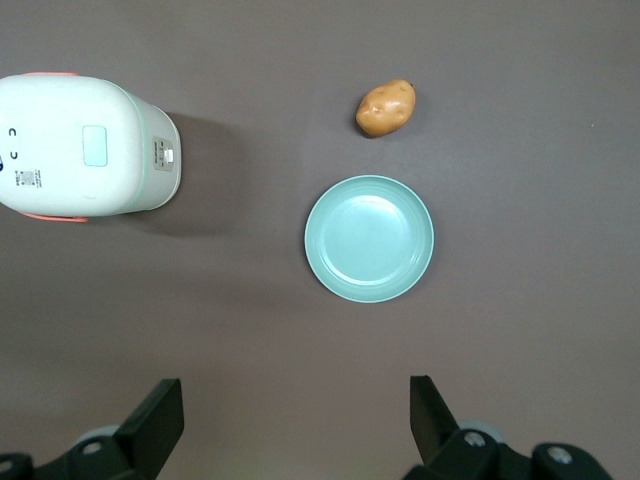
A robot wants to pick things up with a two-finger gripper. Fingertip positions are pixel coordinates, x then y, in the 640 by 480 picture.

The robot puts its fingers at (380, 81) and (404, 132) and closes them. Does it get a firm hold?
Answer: Yes

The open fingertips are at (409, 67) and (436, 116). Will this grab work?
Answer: No

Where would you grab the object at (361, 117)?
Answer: [[373, 83], [398, 136]]

